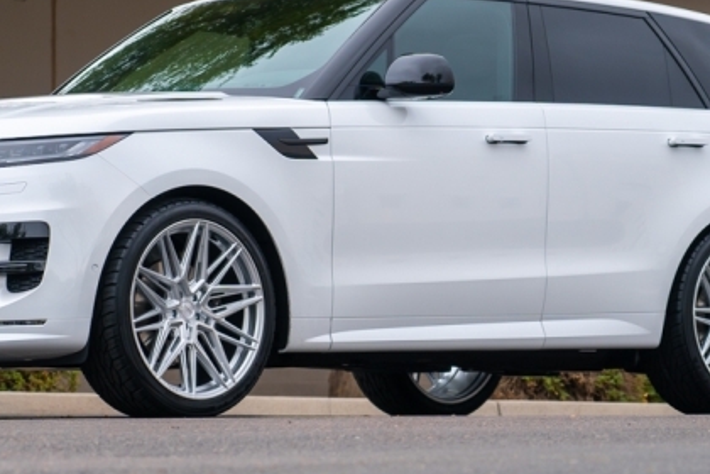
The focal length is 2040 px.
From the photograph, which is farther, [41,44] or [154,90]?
[41,44]

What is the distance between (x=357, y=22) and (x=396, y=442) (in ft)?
9.33

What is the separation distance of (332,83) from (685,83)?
2.30 m

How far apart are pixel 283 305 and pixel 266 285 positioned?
19 centimetres

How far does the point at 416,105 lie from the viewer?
8598mm

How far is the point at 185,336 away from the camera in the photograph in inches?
305

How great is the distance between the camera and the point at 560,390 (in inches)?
556

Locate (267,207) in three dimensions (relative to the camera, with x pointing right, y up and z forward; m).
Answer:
(-0.34, 0.12, 7.97)

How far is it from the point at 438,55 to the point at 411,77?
1.61 feet

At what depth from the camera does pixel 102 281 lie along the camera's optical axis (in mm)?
7520

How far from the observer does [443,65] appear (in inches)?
330

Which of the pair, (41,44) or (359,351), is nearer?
(359,351)

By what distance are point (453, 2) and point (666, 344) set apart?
1.87m

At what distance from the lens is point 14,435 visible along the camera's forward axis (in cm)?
656

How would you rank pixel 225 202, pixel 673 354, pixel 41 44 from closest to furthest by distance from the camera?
1. pixel 225 202
2. pixel 673 354
3. pixel 41 44

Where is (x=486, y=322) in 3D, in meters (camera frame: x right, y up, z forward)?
(0.56, -0.36, 8.75)

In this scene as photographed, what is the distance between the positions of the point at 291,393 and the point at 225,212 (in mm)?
9783

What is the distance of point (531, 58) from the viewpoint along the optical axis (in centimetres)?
929

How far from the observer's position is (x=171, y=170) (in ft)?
25.0

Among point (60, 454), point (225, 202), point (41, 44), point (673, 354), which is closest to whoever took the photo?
point (60, 454)

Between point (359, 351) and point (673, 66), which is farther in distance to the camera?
point (673, 66)

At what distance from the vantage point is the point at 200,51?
9063 mm

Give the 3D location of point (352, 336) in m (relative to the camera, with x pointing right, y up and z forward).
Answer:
(-0.01, -0.40, 8.29)
